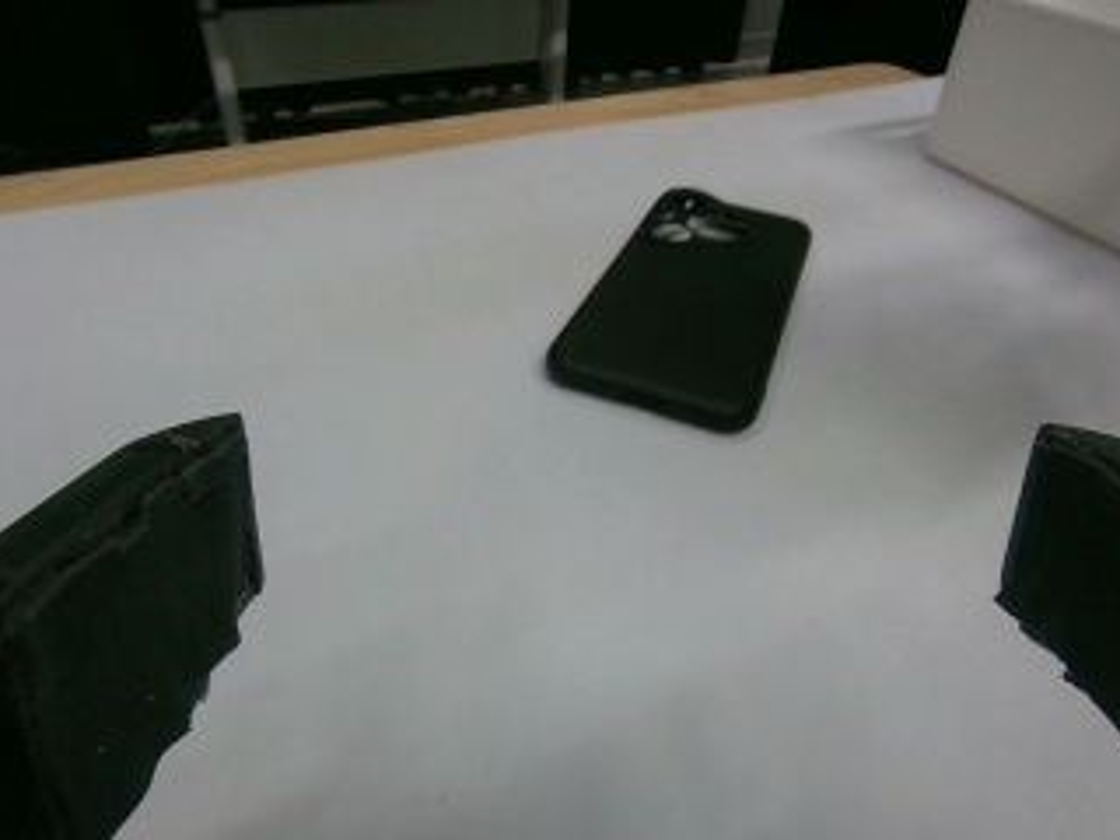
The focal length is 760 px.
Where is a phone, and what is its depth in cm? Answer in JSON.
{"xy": [670, 337], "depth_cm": 28.3}
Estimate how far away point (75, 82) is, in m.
1.437
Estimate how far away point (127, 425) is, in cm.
24.6
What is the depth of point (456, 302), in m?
0.312
